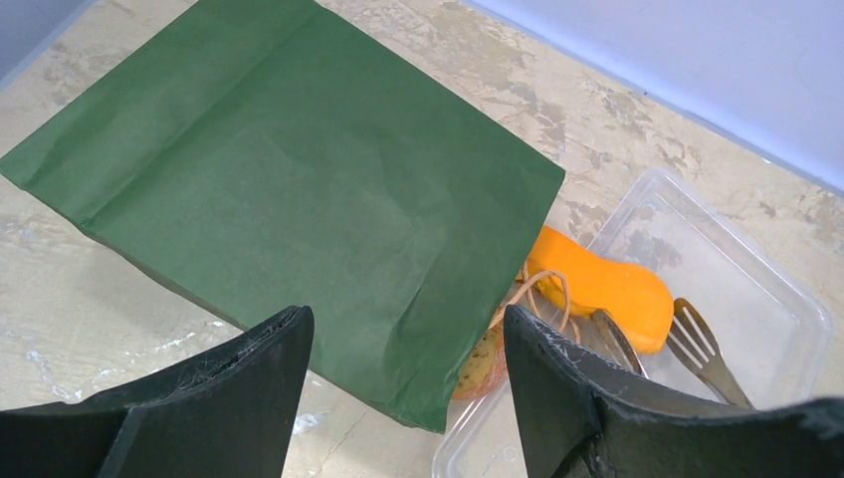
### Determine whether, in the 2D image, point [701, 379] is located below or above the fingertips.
below

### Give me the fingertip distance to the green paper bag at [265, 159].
15.4 centimetres

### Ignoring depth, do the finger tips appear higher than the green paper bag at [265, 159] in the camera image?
no

